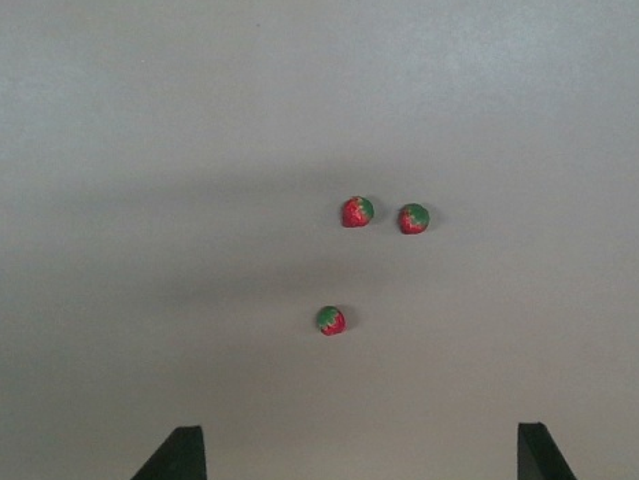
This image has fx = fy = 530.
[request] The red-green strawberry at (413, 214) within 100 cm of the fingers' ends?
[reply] Yes
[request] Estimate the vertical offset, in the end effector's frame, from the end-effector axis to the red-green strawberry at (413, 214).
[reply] Up 3.7 cm
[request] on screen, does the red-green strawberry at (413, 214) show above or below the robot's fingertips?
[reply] Above
